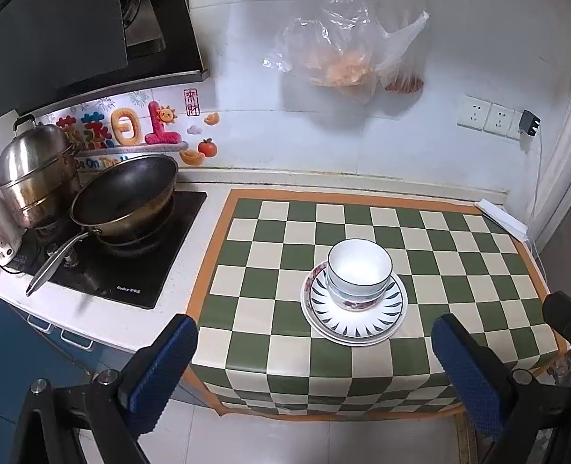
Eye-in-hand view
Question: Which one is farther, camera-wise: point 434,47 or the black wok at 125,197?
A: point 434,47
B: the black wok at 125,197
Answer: B: the black wok at 125,197

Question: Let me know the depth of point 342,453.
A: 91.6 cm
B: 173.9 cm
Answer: A: 91.6 cm

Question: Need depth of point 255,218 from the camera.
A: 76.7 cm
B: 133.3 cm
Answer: A: 76.7 cm

